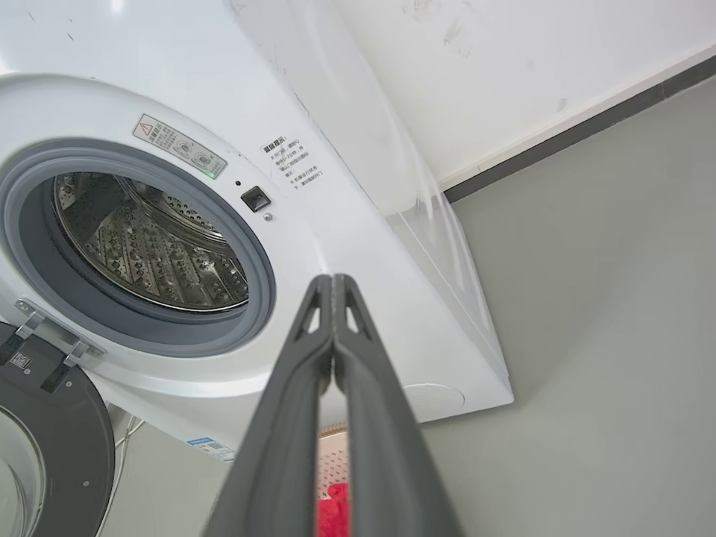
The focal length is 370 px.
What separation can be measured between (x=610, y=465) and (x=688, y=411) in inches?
4.43

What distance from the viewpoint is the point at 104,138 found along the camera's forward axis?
1.041ft

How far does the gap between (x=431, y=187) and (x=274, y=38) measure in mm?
531

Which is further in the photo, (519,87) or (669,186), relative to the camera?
(519,87)

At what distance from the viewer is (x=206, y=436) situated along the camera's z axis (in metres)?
0.70

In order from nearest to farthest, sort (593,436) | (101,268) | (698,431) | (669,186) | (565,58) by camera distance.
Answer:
(698,431)
(593,436)
(101,268)
(669,186)
(565,58)

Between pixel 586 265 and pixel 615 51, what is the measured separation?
471 mm

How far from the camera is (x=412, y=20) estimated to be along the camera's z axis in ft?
2.46

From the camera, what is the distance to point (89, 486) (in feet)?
1.69

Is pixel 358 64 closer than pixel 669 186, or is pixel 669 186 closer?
pixel 358 64

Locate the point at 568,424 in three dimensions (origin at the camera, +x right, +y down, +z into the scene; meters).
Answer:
(0.288, 0.214, 0.525)

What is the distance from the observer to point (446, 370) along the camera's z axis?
50.4 centimetres

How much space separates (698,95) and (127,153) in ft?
3.47

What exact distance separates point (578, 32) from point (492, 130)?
239 mm

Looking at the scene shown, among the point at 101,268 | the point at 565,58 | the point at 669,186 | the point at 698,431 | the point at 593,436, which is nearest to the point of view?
the point at 698,431

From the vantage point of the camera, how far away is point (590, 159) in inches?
33.17

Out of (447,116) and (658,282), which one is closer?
(658,282)

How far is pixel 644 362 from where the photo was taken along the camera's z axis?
20.69 inches

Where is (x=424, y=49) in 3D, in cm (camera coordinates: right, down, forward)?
(13.9, -46.7, 78.4)

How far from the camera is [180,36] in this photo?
9.67 inches

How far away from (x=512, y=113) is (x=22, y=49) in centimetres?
88.7

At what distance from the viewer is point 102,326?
1.675 ft

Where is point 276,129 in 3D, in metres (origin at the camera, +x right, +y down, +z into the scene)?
(-0.066, -0.112, 0.289)
